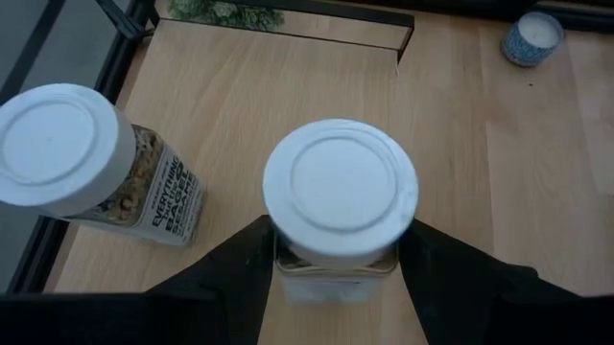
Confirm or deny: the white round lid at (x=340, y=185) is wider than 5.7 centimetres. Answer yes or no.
No.
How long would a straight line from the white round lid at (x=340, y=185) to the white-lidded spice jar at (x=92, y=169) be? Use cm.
7.4 centimetres.
